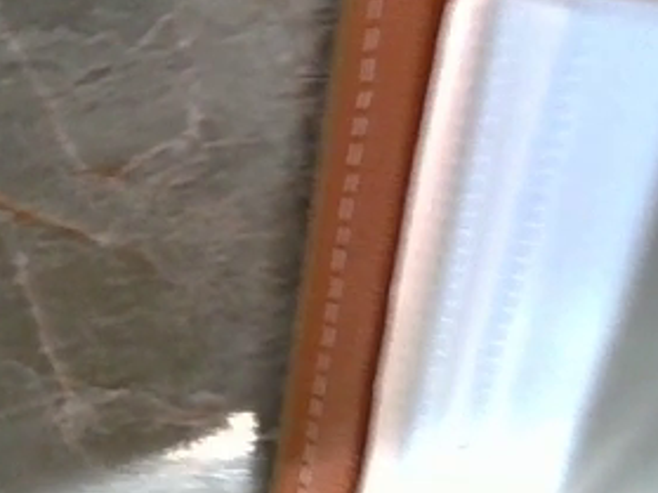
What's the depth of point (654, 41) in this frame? 4.2 inches
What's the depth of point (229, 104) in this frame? 3.9 inches
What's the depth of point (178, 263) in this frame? 4.0 inches
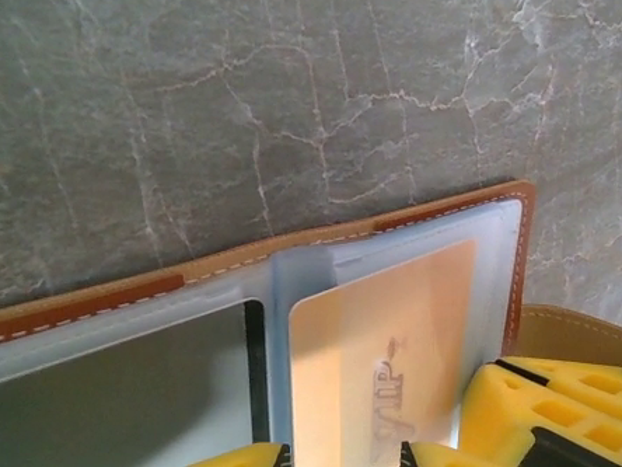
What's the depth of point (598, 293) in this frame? 7.8 inches
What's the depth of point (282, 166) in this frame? 4.1 inches
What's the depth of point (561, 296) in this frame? 7.2 inches
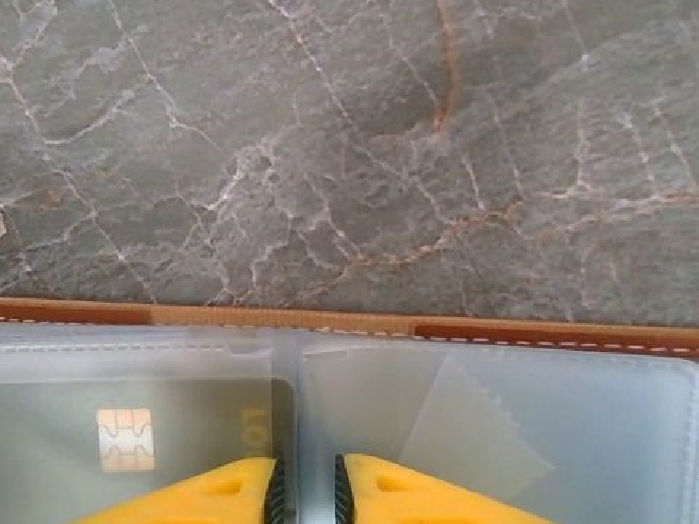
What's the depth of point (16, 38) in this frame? 3.5 inches
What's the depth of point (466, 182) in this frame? 3.3 inches
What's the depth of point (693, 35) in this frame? 3.0 inches
